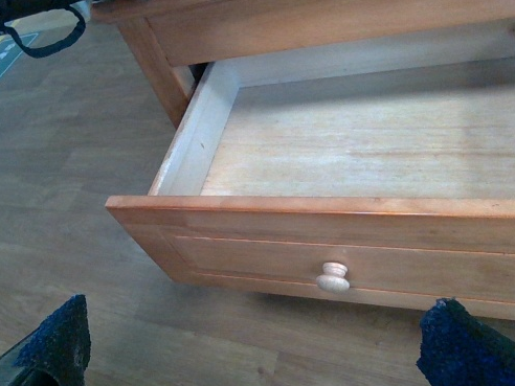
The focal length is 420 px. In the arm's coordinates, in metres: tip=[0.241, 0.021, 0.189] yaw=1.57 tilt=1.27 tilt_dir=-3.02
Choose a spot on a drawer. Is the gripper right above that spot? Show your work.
Drawer: pixel (331, 212)
Going straight down, the gripper lands: below the picture
Error right in the picture ≈ 0.022 m
Error up in the picture ≈ 0.132 m
Picture right, in the arm's axes = (cos(yaw), sin(yaw)) = (cos(1.57), sin(1.57)) = (0.001, 1.000)
Picture up, in the arm's axes = (-sin(yaw), cos(yaw)) = (-1.000, 0.001)
Move = error right * picture right + error up * picture up = 0.022 * (0.001, 1.000) + 0.132 * (-1.000, 0.001) = (-0.132, 0.022) m
Target = tip + move = (0.241, 0.021) + (-0.132, 0.022) = (0.109, 0.043) m
Distance to move = sqrt((-0.132)^2 + 0.022^2) = 0.134 m
Lined up (within 0.02 m)? 0.134 >= 0.02, so no
